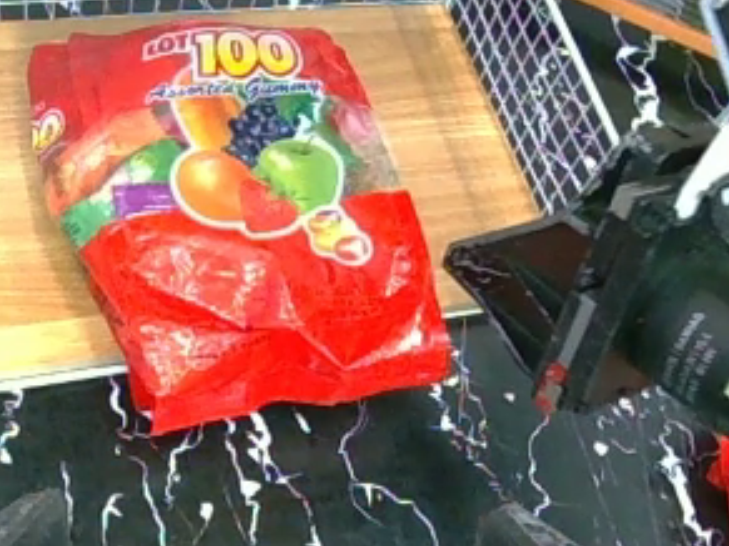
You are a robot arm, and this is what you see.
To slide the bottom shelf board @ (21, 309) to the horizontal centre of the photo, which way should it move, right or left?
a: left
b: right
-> b
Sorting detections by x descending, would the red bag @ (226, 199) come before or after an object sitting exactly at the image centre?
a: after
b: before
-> a
